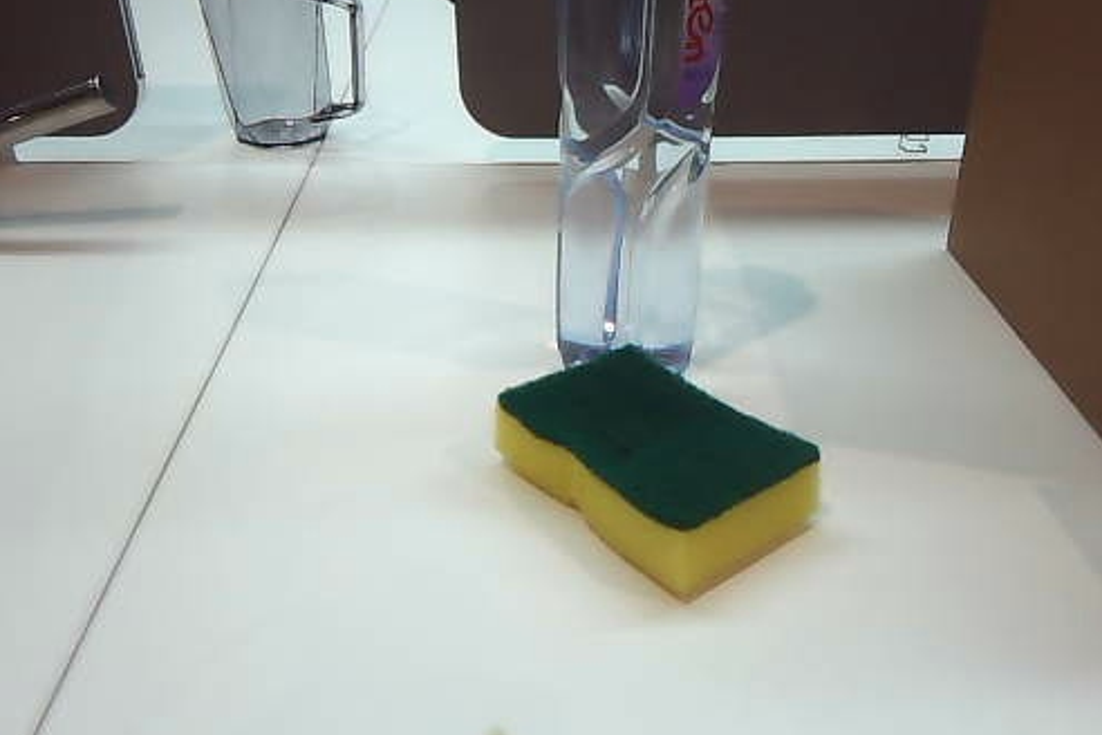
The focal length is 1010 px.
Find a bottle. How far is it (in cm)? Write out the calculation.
Location: (634, 106)
Edge pixels: (560, 104), (712, 115)
Size in the image = sqrt((712 - 560)^2 + (115 - 104)^2) = 152 px
True size: about 6.0 cm
Depth = focal length * true size / size in the image = 1010 * 6.0 / 152 = 39.9 cm
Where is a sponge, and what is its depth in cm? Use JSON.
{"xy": [661, 464], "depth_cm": 34.6}
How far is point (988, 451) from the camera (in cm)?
40.9
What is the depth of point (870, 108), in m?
0.68
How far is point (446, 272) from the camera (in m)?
0.54
